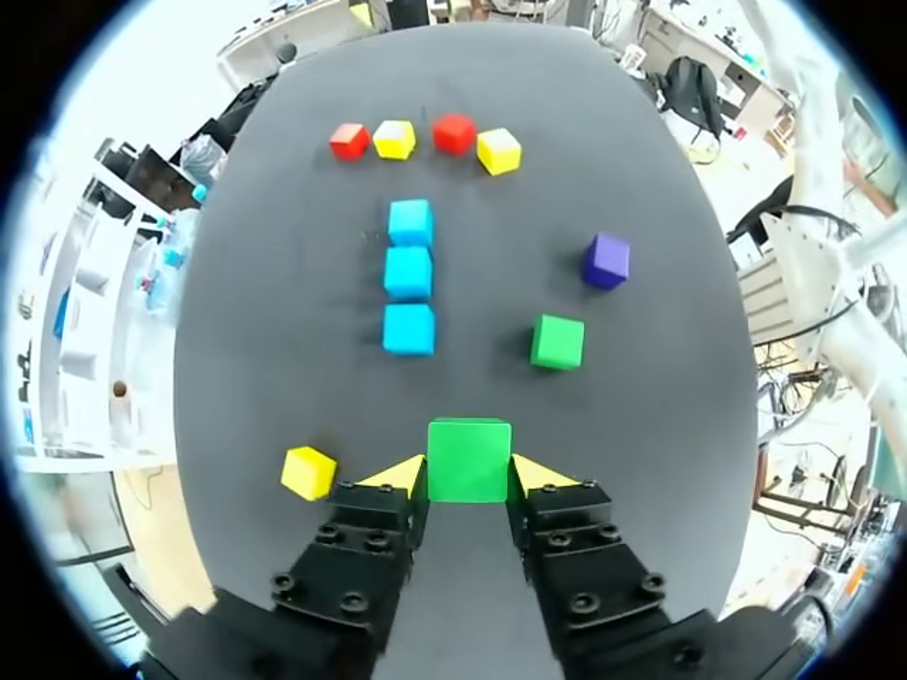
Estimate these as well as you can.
For a two-finger grasp, how wide is the blue cube at column 407, row 325?
1.4 inches

camera to the green plastic cube at column 559, row 336 distance pls
7.7 inches

